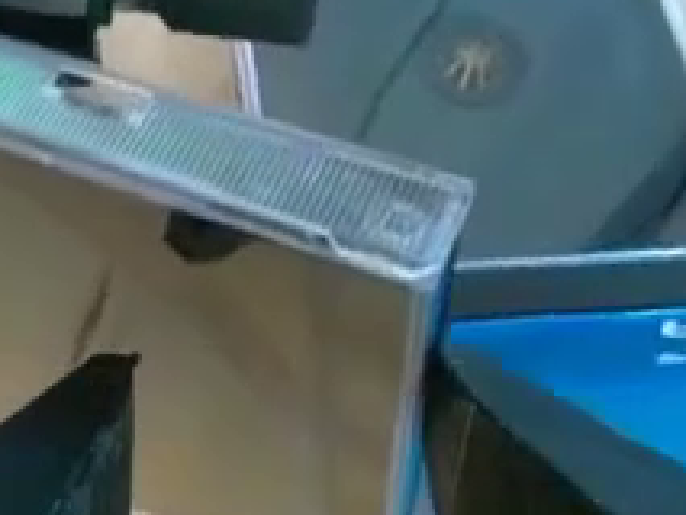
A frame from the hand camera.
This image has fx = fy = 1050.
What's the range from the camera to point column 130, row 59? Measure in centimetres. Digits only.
26.8
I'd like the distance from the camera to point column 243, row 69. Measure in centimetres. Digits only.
27.1
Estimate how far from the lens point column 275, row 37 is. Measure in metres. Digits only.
0.215
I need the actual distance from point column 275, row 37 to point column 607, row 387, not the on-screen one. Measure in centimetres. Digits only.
10.7
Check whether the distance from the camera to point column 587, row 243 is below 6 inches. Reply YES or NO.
NO
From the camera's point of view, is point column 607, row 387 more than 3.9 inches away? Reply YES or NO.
YES
